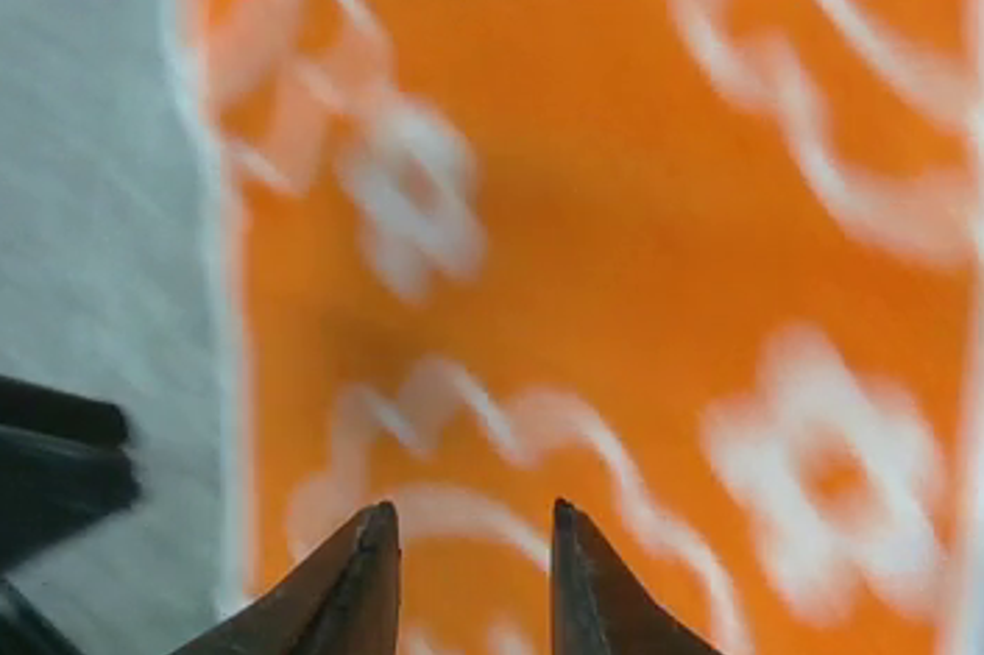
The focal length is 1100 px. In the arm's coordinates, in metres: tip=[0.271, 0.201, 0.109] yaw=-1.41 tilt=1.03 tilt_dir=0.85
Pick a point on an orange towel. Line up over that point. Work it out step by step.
Orange towel: at (634, 98)
Going straight down, the gripper lands at: (837, 443)
Offset right in the picture: about -0.050 m
Offset up in the picture: about 0.069 m
Picture right, in the arm's axes = (cos(yaw), sin(yaw)) = (cos(-1.41), sin(-1.41)) = (0.160, -0.987)
Picture up, in the arm's axes = (-sin(yaw), cos(yaw)) = (0.987, 0.160)
Move = offset right * picture right + offset up * picture up = -0.050 * (0.160, -0.987) + 0.069 * (0.987, 0.160) = (0.060, 0.060) m
Goal = tip + move = (0.271, 0.201) + (0.060, 0.060) = (0.331, 0.261) m
Length of the move = sqrt(0.060^2 + 0.060^2) = 0.085 m
Lined up before moving (within 0.02 m)? 0.085 >= 0.02, so no
